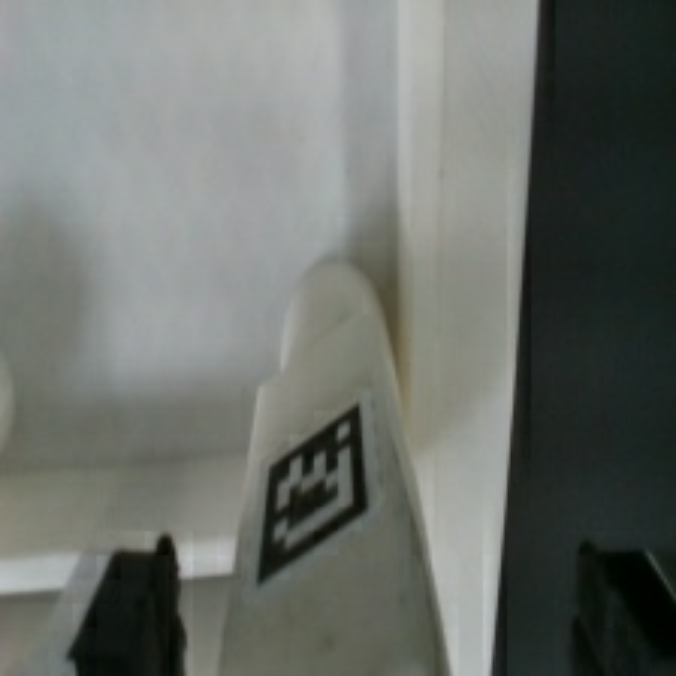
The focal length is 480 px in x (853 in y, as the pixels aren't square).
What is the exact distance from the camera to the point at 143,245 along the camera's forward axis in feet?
0.454

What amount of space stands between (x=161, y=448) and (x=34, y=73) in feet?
0.227

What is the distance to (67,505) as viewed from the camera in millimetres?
144

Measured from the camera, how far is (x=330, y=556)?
0.251 ft

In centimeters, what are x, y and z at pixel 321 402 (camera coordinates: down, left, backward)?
(0.9, 0.5, -10.4)

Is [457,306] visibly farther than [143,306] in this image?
No

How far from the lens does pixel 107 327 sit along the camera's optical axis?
14.3 cm

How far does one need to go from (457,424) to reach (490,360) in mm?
13

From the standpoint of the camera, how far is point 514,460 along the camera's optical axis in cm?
16.3

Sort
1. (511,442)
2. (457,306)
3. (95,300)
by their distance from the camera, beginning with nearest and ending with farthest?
(457,306) < (95,300) < (511,442)

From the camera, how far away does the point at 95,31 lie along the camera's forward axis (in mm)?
125

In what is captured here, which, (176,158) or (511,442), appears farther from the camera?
(511,442)

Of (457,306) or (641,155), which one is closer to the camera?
(457,306)

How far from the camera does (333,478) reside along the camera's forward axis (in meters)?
0.087

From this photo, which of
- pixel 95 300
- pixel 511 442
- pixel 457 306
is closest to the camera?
pixel 457 306

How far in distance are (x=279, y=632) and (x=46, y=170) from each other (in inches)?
4.23

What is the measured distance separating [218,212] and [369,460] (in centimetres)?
7.3

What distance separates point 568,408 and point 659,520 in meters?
0.046

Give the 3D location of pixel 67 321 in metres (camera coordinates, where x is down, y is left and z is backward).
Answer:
(-0.002, 0.082, -0.142)

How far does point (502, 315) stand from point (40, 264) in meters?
0.129

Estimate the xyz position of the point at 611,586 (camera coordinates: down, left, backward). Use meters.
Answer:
(0.023, -0.042, -0.076)

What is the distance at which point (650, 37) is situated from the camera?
0.440 feet

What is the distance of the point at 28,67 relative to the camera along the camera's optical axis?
0.415 ft
